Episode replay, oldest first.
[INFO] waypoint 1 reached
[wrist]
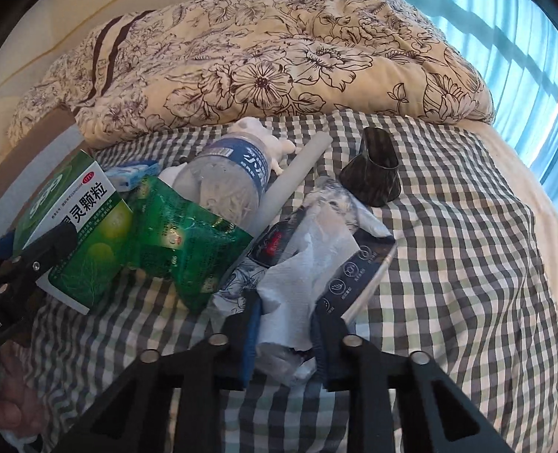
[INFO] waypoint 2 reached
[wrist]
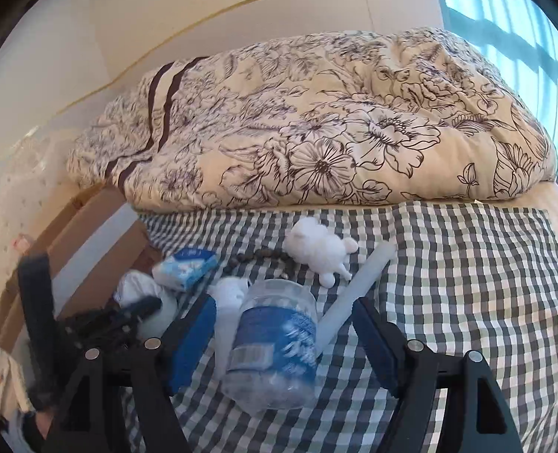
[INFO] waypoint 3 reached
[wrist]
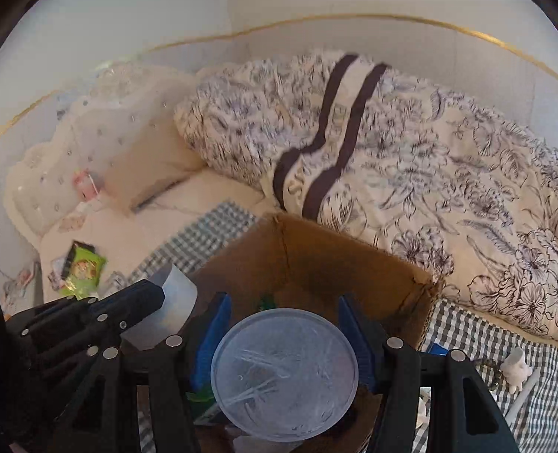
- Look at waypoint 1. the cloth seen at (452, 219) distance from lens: 17.3cm.
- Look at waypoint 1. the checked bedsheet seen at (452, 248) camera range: 15.7cm.
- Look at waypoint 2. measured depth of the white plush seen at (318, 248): 22.3cm.
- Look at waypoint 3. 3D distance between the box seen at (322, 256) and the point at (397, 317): 13.2cm.
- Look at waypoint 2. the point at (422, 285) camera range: 18.4cm.
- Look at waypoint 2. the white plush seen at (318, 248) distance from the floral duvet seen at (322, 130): 18.1cm.
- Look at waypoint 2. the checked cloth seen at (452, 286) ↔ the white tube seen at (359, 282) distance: 9.8cm.
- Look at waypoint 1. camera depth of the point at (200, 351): 6.7cm.
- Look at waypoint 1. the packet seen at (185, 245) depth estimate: 12.9cm.
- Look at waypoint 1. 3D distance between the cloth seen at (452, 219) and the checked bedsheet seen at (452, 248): 3.4cm.
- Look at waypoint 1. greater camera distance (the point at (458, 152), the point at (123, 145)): The point at (123, 145).
